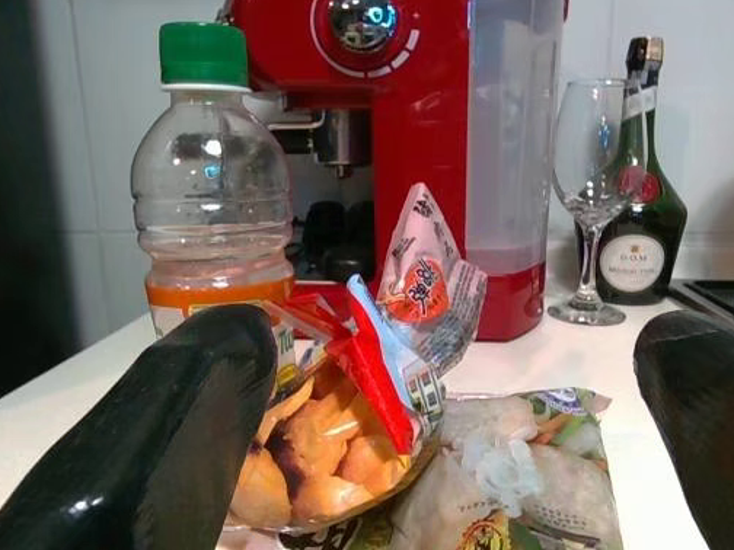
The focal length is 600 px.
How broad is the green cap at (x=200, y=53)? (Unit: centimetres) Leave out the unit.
1.9
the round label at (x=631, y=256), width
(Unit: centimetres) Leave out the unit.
5.8
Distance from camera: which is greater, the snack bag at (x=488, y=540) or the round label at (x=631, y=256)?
round label
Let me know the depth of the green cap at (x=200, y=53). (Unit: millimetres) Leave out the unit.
201
